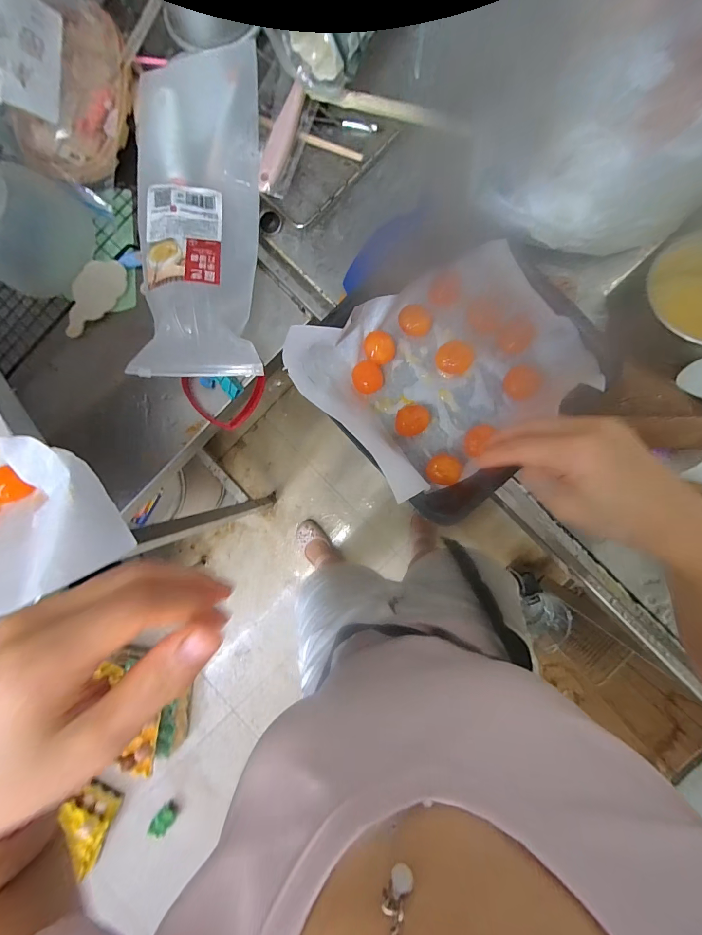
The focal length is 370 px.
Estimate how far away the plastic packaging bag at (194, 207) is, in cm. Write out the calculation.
Opposite edges: (192, 52), (194, 379)
Real size: about 33.7 cm
Size in the image = sqrt((194 - 192)^2 + (379 - 52)^2) = 327 px
Distance = focal length * real size / size in the image = 370 * 33.7 / 327 = 38.1 cm
